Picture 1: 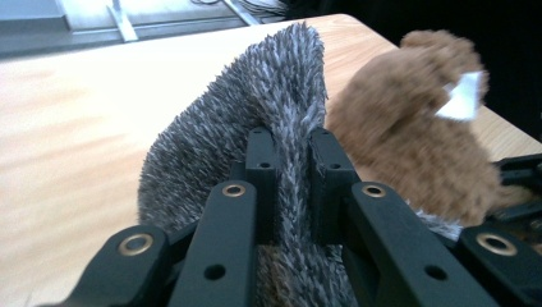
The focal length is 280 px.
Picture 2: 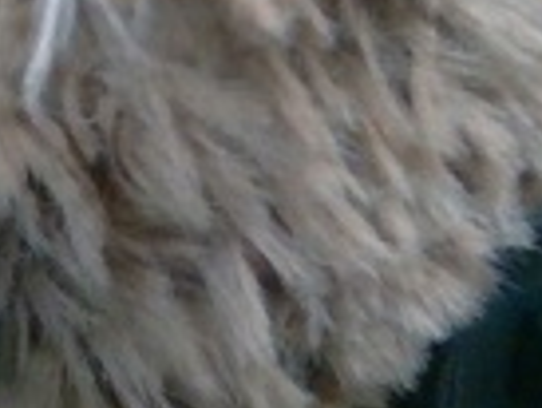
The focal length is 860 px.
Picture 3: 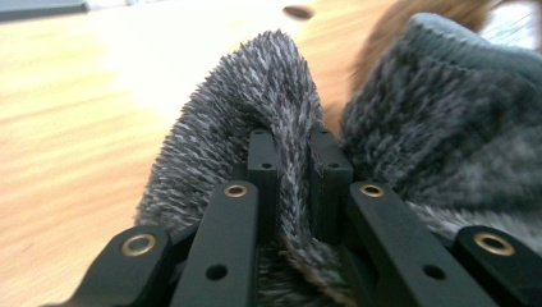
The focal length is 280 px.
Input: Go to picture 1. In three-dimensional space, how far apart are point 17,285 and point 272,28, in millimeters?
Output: Roughly 483 mm in a straight line.
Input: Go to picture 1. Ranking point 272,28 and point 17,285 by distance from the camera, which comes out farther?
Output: Point 272,28 is farther.
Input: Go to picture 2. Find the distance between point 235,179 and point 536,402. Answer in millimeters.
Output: I'd say 33 mm.
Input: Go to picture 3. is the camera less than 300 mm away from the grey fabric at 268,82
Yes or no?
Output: yes
